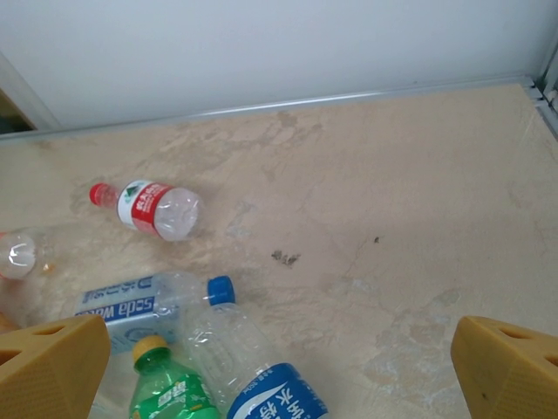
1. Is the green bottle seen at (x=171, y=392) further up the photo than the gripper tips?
No.
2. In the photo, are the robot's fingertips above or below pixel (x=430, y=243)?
In the photo, the robot's fingertips are below pixel (x=430, y=243).
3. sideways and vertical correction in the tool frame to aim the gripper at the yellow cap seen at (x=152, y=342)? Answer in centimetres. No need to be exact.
Aligning the claw with the yellow cap seen at (x=152, y=342) in the gripper's own frame takes 11 cm to the left and 17 cm down.
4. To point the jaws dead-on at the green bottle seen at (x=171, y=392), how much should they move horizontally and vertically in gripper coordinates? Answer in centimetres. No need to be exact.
The in-plane displacement from the gripper axis to the green bottle seen at (x=171, y=392) amounts to 8 cm to the left and 17 cm down.
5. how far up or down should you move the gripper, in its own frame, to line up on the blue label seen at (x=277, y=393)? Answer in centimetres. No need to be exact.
The TCP, moving up or down in the gripper's own frame to center on the blue label seen at (x=277, y=393), needs to go 15 cm down.
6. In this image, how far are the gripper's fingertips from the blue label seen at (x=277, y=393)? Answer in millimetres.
That's about 170 mm.
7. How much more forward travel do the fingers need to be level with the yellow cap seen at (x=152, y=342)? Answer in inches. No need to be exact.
Close to 6 in.
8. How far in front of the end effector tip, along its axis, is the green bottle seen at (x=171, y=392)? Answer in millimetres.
Looks like 98 mm.
